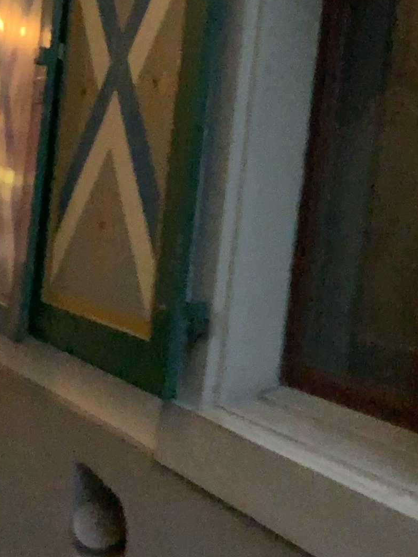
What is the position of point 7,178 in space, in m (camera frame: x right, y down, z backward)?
(-0.72, -0.36, -3.10)

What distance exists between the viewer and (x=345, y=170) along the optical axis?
2.14m

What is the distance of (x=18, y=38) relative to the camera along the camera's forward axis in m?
3.17

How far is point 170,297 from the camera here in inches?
78.1

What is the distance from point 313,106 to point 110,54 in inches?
24.1

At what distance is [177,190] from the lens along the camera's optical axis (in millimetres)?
2006

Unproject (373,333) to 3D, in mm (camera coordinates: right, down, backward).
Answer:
(367, 123, -1874)

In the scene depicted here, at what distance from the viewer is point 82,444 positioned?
2567 millimetres

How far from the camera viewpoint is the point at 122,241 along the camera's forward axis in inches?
89.1

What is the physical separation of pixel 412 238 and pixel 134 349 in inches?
30.8

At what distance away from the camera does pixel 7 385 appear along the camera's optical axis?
10.1 feet

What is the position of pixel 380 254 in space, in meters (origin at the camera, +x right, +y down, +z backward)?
(0.38, -0.05, -1.87)

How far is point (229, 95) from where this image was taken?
196 cm

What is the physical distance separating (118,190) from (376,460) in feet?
3.47

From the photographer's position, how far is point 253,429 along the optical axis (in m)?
1.83
